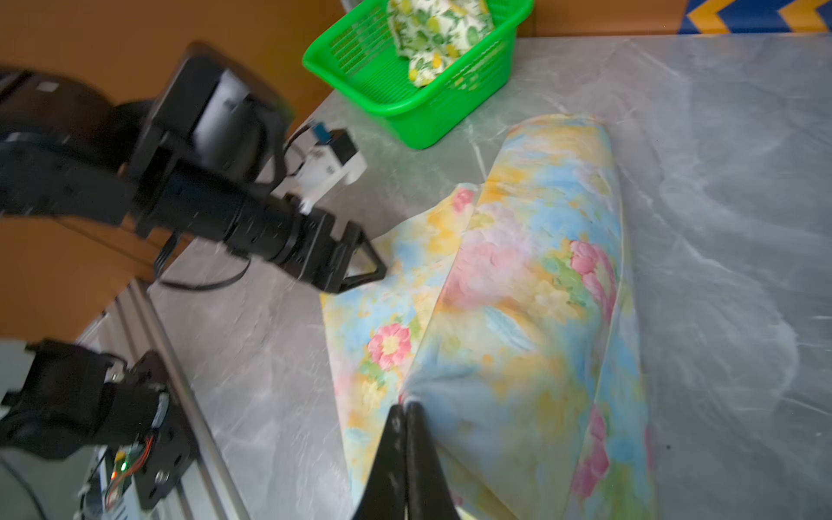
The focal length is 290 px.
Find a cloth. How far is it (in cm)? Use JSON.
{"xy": [501, 338], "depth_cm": 13.2}
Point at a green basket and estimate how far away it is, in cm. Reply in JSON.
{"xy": [353, 58], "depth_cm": 61.3}
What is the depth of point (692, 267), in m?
0.246
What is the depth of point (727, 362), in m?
0.209
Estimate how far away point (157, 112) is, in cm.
17.1
